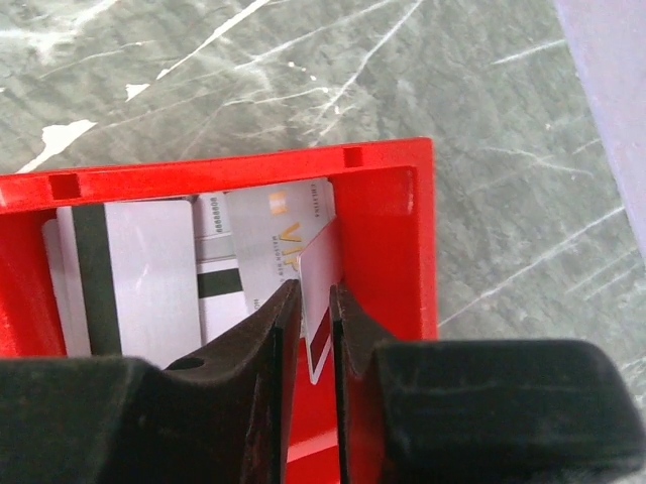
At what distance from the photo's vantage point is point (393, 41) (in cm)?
22.3

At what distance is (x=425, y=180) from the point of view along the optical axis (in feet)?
0.513

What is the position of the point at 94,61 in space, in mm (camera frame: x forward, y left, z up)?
(171, 103, 78)

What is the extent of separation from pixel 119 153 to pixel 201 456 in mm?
167

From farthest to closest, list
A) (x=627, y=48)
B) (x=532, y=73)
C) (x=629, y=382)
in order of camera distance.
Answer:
(x=629, y=382), (x=627, y=48), (x=532, y=73)

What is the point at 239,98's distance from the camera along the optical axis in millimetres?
197

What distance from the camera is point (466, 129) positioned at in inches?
9.98

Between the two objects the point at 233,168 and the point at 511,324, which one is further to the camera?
the point at 511,324

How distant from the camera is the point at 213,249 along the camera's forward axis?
200mm

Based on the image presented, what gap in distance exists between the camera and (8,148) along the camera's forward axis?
0.164m

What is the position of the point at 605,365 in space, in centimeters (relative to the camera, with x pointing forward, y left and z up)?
(4.0, -2.8, -1.3)

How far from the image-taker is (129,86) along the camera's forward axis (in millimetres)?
178

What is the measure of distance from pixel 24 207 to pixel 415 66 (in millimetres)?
204

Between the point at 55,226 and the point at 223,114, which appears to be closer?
the point at 55,226

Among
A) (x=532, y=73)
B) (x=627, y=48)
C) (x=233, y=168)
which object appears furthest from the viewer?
(x=627, y=48)

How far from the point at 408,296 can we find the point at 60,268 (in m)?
0.152

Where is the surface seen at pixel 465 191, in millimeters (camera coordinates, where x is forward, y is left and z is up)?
(262, -89, 32)

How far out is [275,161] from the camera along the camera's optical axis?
130 millimetres

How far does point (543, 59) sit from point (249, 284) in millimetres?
245

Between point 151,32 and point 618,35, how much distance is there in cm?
31.8

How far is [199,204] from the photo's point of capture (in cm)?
19.3

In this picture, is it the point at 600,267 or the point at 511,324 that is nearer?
the point at 511,324

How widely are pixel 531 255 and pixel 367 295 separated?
0.527 ft
